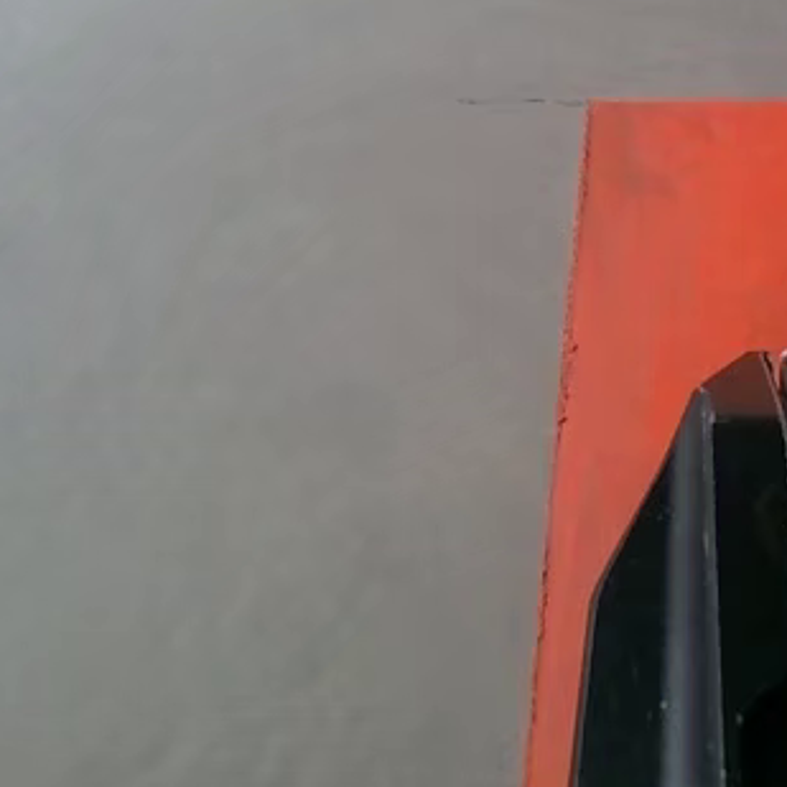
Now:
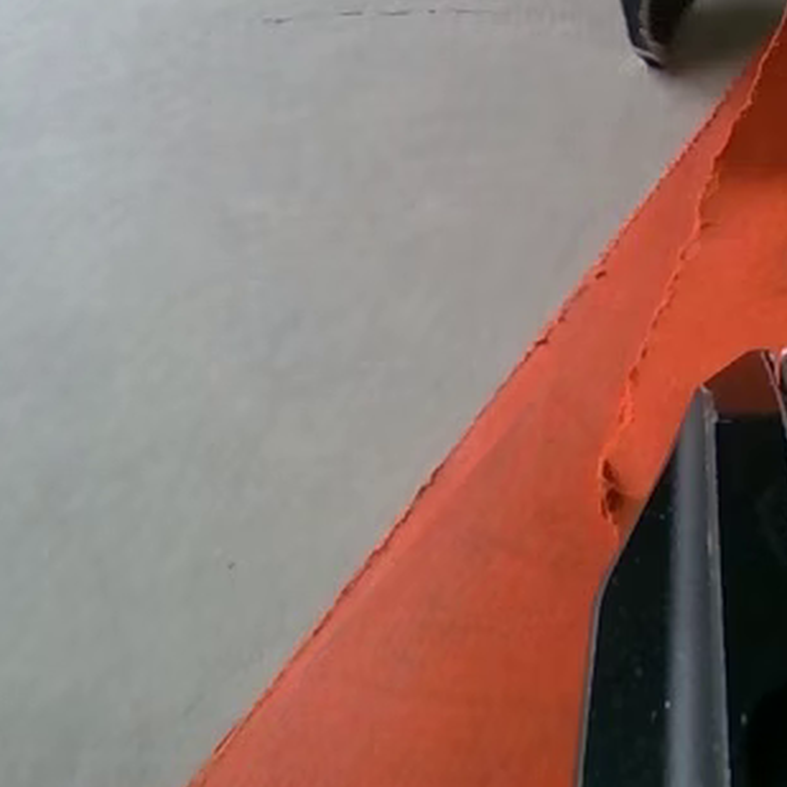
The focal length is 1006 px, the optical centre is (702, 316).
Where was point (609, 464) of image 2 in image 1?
out of view
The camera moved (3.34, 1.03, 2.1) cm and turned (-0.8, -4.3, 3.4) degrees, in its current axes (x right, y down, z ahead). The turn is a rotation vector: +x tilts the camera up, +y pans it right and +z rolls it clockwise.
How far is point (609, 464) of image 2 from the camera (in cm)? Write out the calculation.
Same point in image 1: out of view, so can't triangulate
Depth by eye ≈ 10.4 cm
